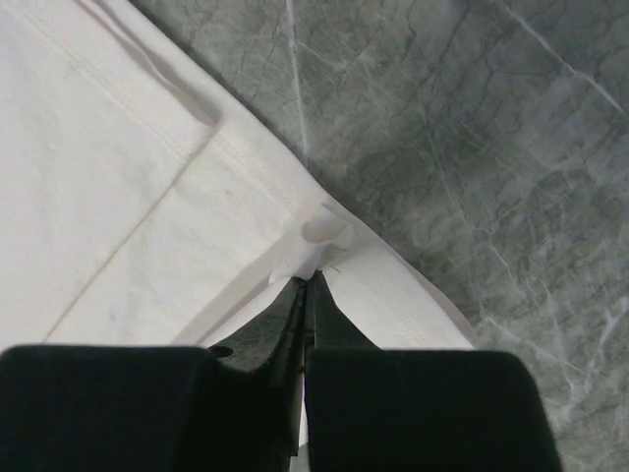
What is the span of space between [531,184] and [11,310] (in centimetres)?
26.1

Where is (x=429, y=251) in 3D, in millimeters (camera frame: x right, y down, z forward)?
(47, 7, 167)

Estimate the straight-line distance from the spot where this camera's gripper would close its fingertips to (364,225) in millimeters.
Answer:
35

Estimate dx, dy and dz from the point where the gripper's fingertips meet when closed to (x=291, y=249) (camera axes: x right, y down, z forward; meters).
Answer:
(-0.008, -0.012, 0.023)

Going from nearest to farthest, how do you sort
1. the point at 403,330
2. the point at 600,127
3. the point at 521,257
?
the point at 600,127
the point at 521,257
the point at 403,330

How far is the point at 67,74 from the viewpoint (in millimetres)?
149

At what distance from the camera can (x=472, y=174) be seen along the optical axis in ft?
0.50

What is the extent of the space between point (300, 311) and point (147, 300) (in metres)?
0.12

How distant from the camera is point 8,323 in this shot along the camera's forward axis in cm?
20.7

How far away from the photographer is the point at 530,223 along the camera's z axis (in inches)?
6.20

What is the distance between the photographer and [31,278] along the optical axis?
0.19 m

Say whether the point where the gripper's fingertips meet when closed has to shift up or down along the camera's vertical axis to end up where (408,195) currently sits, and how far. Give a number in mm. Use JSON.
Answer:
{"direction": "up", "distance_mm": 34}

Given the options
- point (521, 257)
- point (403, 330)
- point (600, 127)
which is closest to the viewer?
point (600, 127)

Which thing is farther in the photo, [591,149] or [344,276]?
[344,276]

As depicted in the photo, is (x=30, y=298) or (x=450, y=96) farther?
(x=30, y=298)

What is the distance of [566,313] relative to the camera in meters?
0.17

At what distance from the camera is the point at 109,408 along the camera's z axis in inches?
1.20

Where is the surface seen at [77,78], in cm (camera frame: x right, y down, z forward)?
(-9.6, -6.1, 14.9)

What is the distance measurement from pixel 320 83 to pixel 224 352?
10.5 centimetres

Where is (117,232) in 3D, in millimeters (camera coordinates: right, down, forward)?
(-95, -1, 177)

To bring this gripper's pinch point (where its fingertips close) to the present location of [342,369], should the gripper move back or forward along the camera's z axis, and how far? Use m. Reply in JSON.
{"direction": "back", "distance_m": 0.117}

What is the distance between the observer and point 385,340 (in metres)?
0.19

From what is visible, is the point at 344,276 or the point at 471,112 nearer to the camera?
the point at 471,112

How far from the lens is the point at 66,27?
0.465ft

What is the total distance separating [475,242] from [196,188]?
0.397 feet

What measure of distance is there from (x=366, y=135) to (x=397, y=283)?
6.8 centimetres

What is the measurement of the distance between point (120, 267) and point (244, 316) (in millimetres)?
64
